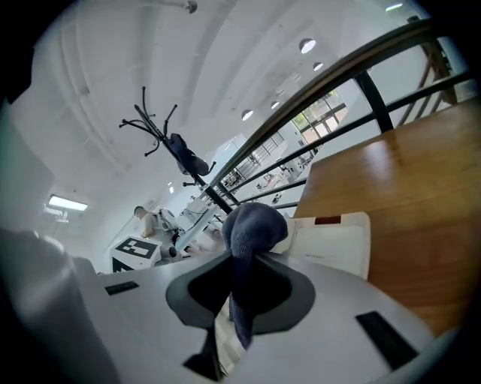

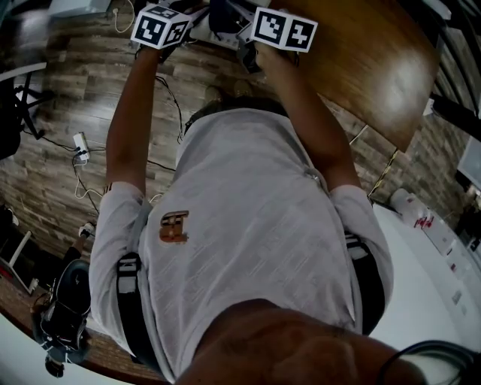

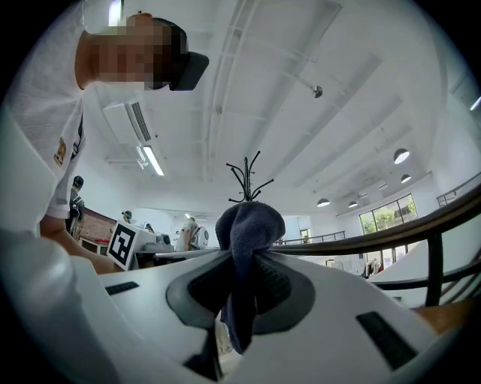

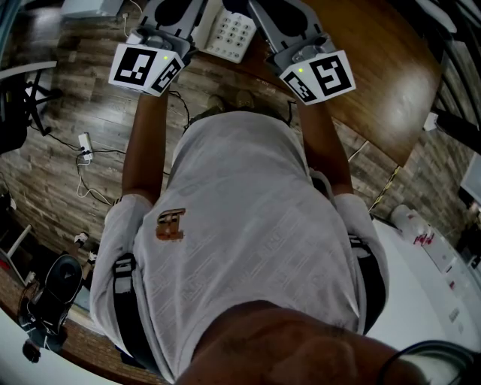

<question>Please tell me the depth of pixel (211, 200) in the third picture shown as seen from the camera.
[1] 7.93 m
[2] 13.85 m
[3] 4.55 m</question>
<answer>3</answer>
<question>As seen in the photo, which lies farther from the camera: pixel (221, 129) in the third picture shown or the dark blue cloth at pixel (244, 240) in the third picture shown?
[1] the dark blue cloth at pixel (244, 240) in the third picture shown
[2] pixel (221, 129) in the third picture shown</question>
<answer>2</answer>
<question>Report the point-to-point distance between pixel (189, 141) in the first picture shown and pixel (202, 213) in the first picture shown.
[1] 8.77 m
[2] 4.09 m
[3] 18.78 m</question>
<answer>2</answer>
